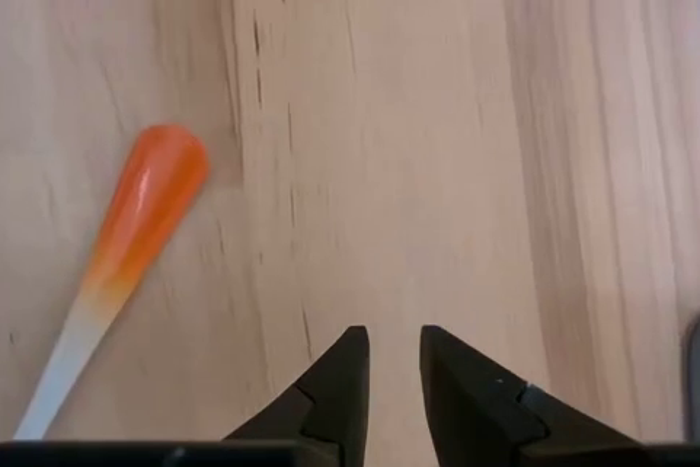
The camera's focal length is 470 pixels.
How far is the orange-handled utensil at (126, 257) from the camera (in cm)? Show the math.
True size ≈ 8.3 cm
Edges: (57, 413), (184, 129)
Size in the image = √((184 − 57)² + (413 − 129)²) = 311 px
Depth = focal length × true size / size in the image = 470 × 8.3 / 311 = 12.5 cm
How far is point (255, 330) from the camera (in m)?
0.14
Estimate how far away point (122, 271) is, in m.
0.13
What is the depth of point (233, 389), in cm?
13.9
